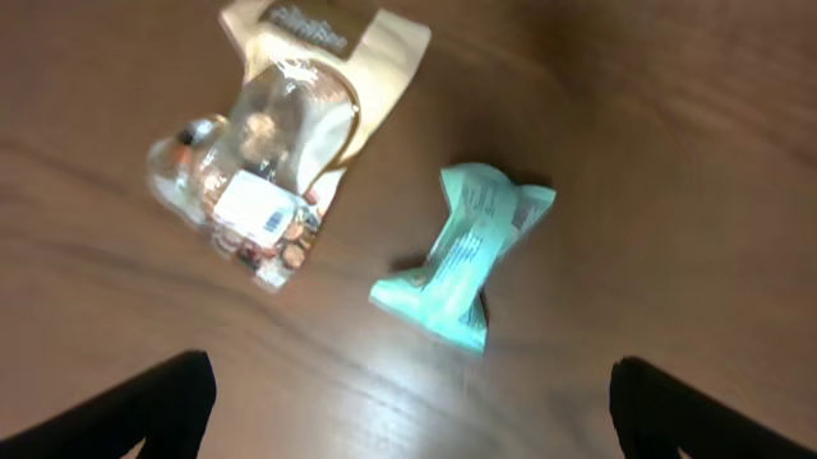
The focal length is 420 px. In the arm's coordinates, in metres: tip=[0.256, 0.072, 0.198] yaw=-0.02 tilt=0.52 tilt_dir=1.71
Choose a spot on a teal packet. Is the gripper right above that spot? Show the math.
Teal packet: at (429, 293)
Spot straight below the gripper: (434, 297)
Offset right in the image ≈ -0.003 m
Offset up in the image ≈ 0.003 m
Image right, in the arm's axes = (cos(yaw), sin(yaw)) = (cos(-0.02), sin(-0.02)) = (1.000, -0.020)
Image up, in the arm's axes = (-sin(yaw), cos(yaw)) = (0.020, 1.000)
Move = offset right × image right + offset up × image up = -0.003 × (1.000, -0.020) + 0.003 × (0.020, 1.000) = (-0.003, 0.003) m
Goal = tip + move = (0.256, 0.072) + (-0.003, 0.003) = (0.253, 0.075) m
Distance to move = √((-0.003)² + 0.003²) = 0.004 m
Lined up (within 0.02 m)? 0.004 < 0.02, so yes
